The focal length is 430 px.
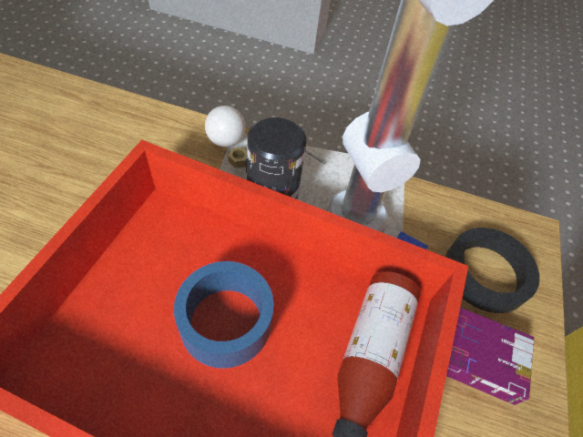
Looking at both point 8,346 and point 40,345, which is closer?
point 8,346

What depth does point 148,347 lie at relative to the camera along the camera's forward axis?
451 mm

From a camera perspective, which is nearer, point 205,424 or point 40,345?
point 205,424

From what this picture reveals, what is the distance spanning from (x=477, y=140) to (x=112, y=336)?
1.507 m

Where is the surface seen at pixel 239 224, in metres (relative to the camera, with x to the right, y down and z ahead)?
(-0.066, 0.008, 0.549)

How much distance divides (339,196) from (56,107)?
1.450 feet

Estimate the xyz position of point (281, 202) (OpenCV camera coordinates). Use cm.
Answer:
(-1.2, -1.8, 48.4)

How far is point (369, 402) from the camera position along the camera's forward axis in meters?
0.393

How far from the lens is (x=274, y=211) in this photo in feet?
1.640

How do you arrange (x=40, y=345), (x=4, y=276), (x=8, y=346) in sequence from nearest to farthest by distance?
(x=8, y=346) < (x=40, y=345) < (x=4, y=276)

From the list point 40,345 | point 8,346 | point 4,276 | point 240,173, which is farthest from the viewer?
point 240,173

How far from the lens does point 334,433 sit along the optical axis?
0.390 metres

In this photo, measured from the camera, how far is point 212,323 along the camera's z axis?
0.472 metres

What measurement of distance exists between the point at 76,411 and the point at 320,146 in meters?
1.231

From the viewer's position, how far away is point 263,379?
44.3cm

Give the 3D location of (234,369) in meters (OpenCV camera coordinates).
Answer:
(-0.059, 0.155, 0.446)

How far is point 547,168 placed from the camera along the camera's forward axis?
1553 mm

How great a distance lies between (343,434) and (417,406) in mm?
71

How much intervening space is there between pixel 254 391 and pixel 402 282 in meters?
0.188

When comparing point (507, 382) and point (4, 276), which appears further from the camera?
point (4, 276)

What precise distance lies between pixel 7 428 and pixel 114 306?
5.53 inches

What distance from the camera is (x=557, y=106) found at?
1763mm

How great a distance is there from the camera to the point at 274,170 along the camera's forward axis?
18.70 inches
